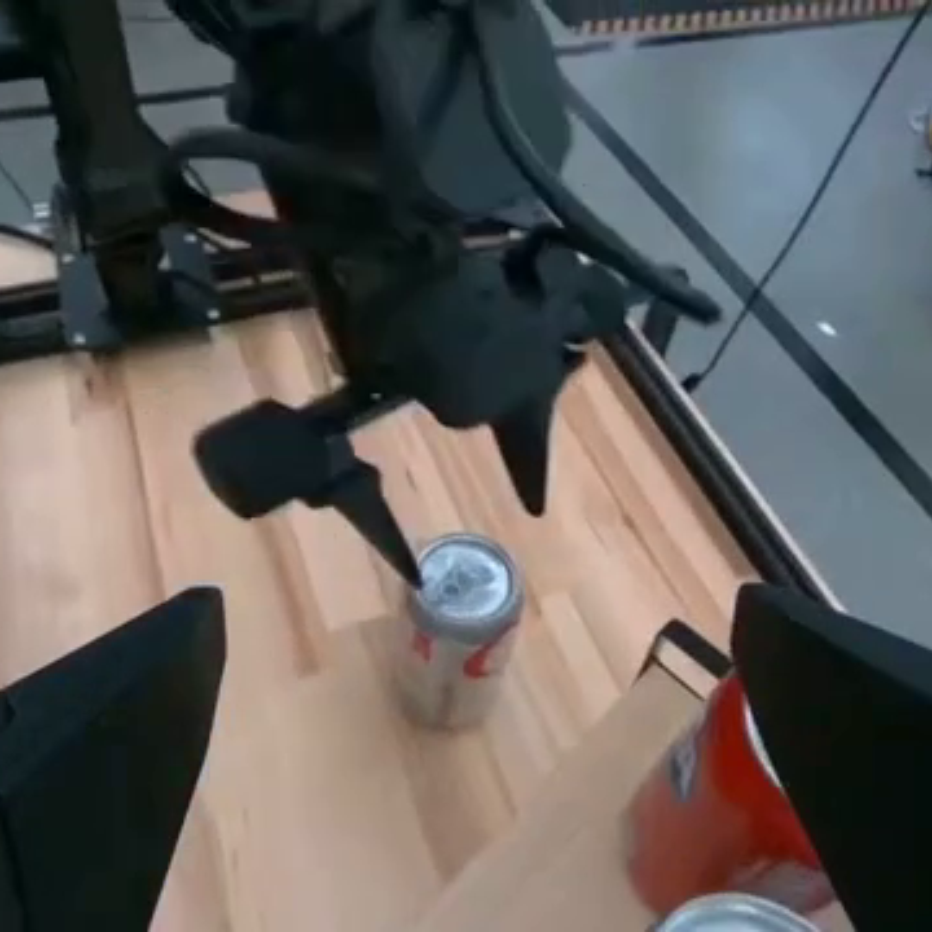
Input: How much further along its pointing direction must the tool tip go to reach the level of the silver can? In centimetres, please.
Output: Looks like 26.1 centimetres.
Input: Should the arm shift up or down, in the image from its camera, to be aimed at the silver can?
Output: Move the hand down.
